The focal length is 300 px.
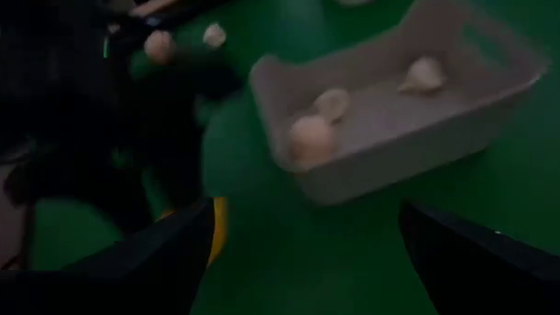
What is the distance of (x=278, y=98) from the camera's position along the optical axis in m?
0.308

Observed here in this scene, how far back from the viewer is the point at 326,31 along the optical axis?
1.373 feet

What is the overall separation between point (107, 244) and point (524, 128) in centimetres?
41.1

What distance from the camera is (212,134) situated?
360 mm

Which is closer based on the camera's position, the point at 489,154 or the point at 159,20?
the point at 489,154

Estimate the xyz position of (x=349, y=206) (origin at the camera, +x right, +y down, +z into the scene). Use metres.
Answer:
(0.061, 0.043, 0.260)

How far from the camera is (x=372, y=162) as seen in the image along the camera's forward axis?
0.213m

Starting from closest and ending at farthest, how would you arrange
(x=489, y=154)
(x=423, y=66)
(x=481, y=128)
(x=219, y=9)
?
(x=481, y=128) < (x=489, y=154) < (x=423, y=66) < (x=219, y=9)

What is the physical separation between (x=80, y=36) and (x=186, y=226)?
0.158m

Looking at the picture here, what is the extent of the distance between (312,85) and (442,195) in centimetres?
16.4

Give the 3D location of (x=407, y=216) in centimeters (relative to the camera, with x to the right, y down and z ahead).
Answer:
(4.3, 2.0, 10.1)

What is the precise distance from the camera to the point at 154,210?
31.4cm

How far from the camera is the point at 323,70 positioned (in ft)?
1.023

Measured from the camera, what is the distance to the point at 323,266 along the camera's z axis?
236 mm

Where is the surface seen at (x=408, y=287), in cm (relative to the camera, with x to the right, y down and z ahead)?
(9.2, 9.3, 21.2)

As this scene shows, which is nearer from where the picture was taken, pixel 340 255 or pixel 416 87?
pixel 340 255

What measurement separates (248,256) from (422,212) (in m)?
0.193

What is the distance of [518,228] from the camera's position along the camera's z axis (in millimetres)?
212

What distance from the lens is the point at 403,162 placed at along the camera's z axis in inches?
8.92

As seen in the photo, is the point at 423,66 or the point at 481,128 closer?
the point at 481,128

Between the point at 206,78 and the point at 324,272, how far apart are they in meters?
0.169

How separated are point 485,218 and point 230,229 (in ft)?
0.692

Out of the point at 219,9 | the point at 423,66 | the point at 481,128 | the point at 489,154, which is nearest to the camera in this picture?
the point at 481,128
